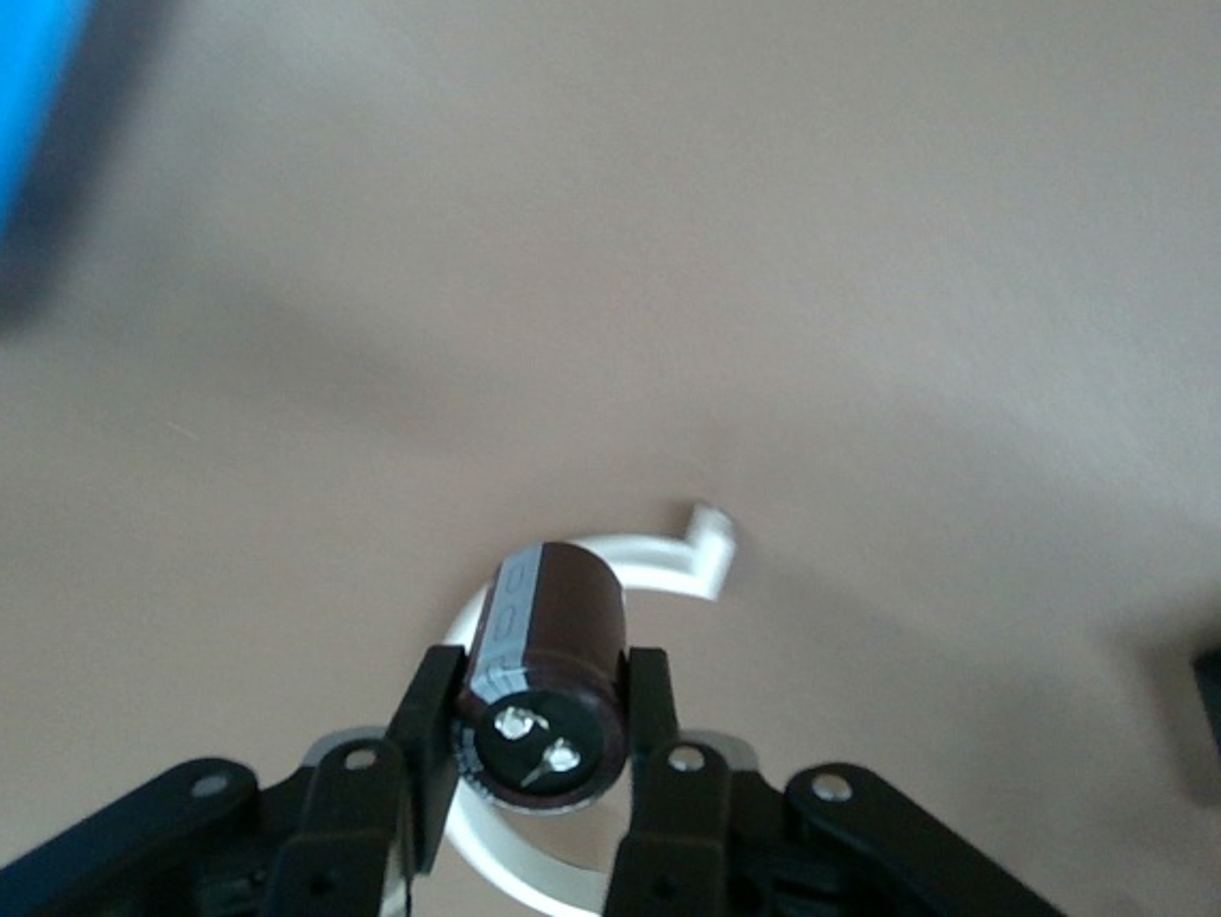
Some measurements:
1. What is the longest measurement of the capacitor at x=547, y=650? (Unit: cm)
5.2cm.
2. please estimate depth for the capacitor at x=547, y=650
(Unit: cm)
13.6cm.
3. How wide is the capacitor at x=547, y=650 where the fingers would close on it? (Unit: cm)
2.6cm.
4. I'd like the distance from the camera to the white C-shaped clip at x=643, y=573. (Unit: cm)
29.9cm.
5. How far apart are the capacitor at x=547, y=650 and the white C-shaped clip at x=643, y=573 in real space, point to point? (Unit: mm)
166mm.
